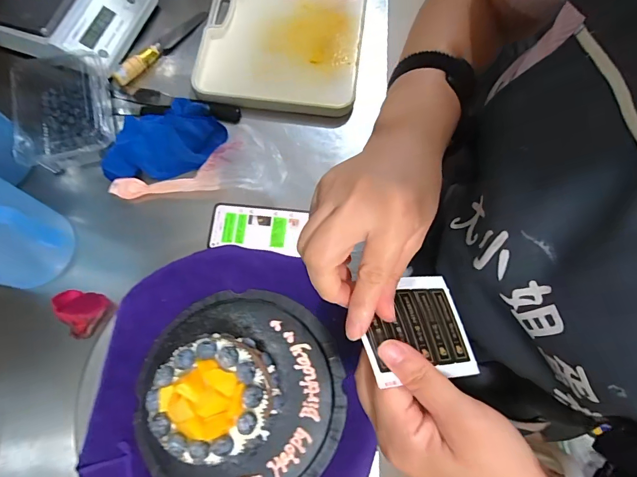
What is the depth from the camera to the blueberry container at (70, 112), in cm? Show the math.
Opposite edges: (60, 55), (60, 172)
Physical size parallel to the image plane ≈ 17.8 cm
Size in pixels = 172 − 55 = 117 px
Focal length ≈ 390 px
Depth = focal length × physical size / size in pixels = 390 × 17.8 / 117 = 59.3 cm
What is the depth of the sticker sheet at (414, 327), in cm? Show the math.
Opposite edges: (411, 276), (448, 378)
Physical size parallel to the image plane ≈ 7.0 cm
Size in pixels = √((448 − 411)² + (378 − 276)²) = 109 px
Depth = focal length × physical size / size in pixels = 390 × 7.0 / 109 = 25.0 cm
